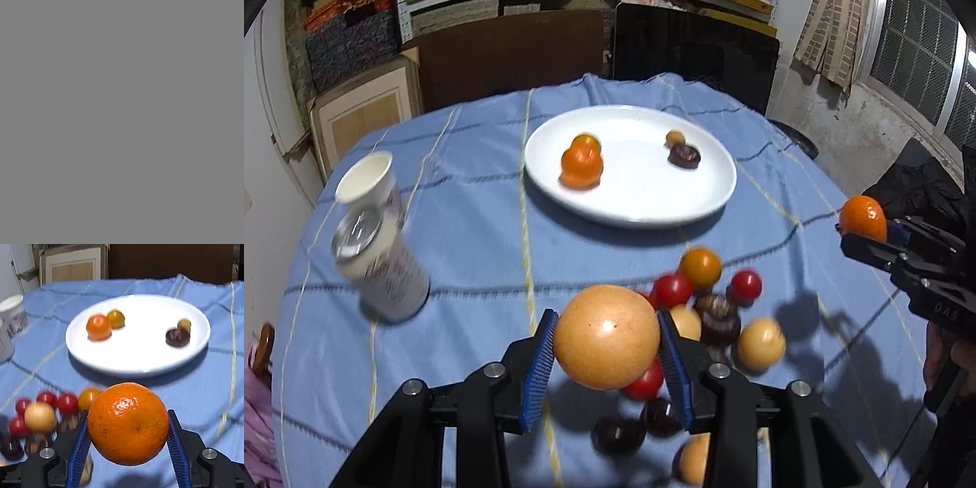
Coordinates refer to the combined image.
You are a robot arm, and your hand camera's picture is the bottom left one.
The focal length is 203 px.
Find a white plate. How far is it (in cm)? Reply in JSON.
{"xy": [138, 357], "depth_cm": 32.7}
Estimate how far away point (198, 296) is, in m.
0.496
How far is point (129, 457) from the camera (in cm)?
9.1
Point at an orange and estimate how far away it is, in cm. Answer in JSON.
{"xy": [128, 423], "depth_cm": 9.2}
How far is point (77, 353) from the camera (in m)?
0.303
